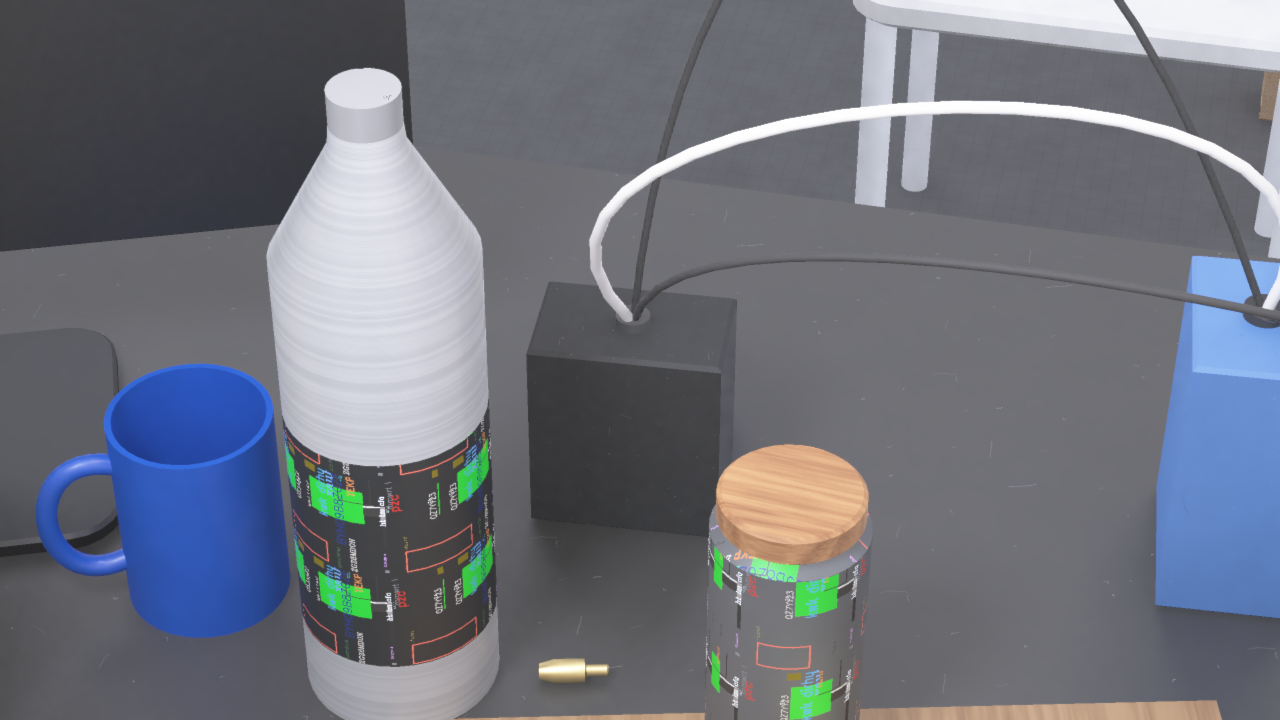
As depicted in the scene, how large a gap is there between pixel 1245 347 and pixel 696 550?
282mm

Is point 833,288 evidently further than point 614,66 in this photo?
No

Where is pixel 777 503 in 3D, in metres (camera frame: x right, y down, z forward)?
(0.056, 0.059, 1.123)

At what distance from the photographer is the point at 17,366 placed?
4.656 ft

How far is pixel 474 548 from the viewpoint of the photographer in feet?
3.889

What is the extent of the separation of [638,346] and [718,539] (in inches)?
6.65

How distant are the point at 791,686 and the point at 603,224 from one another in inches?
8.58

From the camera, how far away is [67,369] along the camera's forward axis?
1.417 meters

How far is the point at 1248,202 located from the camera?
295.8cm

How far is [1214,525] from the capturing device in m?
1.255

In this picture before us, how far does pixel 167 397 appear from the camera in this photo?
1275mm

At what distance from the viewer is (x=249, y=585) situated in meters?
1.265

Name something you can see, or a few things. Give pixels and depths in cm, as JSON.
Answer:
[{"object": "mug", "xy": [187, 516], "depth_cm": 122.8}, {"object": "plug", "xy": [570, 670], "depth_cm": 124.4}]

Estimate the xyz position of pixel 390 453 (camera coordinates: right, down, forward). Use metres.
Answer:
(-0.103, 0.039, 1.127)

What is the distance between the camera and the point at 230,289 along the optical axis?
4.887 feet

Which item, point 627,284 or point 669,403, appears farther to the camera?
point 627,284

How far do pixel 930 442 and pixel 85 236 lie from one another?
432mm
